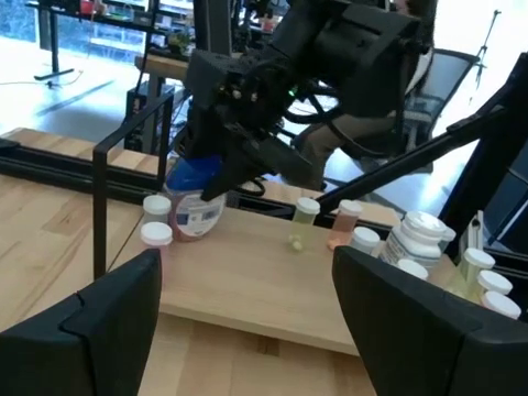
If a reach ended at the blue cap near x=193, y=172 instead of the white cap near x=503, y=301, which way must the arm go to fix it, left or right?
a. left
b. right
b
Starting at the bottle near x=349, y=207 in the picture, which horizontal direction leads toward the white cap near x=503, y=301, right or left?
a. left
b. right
b
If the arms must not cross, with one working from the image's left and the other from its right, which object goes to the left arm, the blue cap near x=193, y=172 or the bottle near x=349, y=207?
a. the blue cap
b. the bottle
a
